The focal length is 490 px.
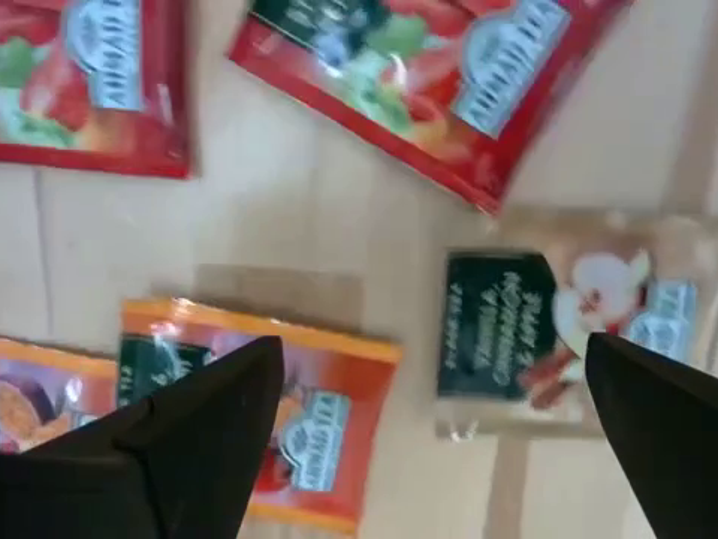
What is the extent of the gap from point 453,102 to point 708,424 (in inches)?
3.32

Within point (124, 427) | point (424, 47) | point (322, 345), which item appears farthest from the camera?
point (322, 345)

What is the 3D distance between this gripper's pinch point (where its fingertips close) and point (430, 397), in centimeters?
3.7

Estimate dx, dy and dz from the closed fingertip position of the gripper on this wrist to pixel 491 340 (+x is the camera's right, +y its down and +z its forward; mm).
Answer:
(19, 0, 25)

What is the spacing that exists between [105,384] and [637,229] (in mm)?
155

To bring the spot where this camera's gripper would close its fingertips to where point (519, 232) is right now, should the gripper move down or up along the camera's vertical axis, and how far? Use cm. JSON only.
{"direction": "up", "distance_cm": 3.0}

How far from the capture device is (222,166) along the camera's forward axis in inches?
5.05

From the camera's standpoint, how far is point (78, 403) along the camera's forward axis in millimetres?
147

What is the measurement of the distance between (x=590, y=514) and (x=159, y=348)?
0.14 meters

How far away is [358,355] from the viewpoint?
0.14m

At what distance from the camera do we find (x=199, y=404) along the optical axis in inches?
2.91

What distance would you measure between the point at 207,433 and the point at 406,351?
2.85 inches

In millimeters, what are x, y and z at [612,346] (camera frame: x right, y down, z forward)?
(51, 16, 94)

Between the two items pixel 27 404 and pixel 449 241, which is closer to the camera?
pixel 449 241

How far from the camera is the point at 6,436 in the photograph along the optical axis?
0.15m

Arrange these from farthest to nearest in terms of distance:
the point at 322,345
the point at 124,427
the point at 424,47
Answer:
the point at 322,345 > the point at 424,47 > the point at 124,427

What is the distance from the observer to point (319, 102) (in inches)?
4.71

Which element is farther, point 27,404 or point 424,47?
point 27,404

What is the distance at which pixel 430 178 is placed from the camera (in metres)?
0.12

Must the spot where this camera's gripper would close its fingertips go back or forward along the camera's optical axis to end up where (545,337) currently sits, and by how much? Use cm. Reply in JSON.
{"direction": "forward", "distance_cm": 2.4}

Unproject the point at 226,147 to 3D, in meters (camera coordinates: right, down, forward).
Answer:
(-0.034, -0.031, 0.127)

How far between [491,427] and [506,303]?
3.9cm

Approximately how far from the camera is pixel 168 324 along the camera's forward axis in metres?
0.14

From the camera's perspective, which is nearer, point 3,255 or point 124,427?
point 124,427

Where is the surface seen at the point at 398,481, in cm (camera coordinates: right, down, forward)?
(1.2, 6.6, 14.9)

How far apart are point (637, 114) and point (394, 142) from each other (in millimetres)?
61

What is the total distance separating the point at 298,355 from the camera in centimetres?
13.8
